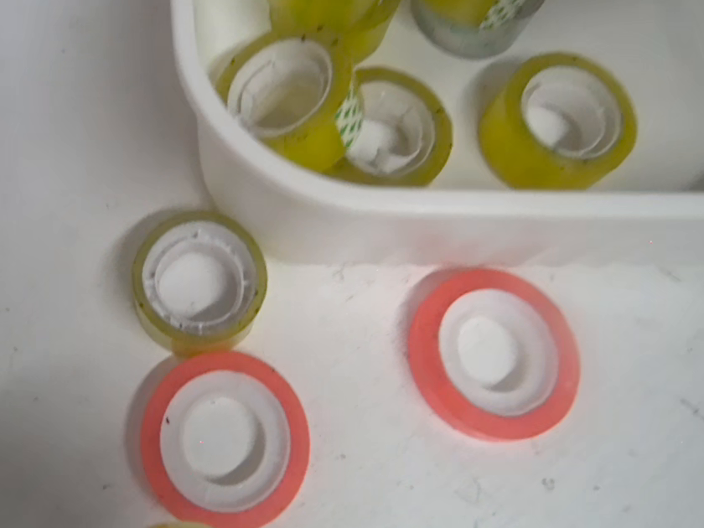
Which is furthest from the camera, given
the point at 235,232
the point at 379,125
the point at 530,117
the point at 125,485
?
the point at 530,117

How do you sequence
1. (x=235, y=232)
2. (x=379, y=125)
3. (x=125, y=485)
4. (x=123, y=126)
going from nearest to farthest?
(x=125, y=485) → (x=235, y=232) → (x=123, y=126) → (x=379, y=125)

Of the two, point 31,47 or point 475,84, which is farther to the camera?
point 475,84

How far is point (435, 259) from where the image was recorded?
19.4 cm

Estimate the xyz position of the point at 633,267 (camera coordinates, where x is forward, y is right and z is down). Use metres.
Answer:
(0.240, 0.097, 0.003)

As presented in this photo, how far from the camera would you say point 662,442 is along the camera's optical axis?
217 millimetres

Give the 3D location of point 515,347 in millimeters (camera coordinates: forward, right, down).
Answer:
(212, 52, 27)

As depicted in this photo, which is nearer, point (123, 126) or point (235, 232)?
point (235, 232)

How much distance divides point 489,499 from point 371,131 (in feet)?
0.410

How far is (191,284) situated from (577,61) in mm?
161

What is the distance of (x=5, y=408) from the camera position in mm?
154

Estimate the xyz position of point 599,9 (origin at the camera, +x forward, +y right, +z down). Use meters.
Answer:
(0.282, 0.097, -0.099)

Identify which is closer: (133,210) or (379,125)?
(133,210)

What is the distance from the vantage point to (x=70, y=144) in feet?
0.632

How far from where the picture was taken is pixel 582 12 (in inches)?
10.97

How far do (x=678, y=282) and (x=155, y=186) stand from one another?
0.192 metres

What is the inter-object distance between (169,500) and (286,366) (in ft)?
0.183

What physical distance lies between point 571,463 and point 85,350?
0.532ft

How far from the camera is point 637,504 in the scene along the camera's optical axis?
0.675 feet

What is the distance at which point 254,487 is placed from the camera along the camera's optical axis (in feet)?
0.540

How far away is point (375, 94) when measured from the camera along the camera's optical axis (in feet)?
0.705

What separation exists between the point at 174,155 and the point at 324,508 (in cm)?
12.6

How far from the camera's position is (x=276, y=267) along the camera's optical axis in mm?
199
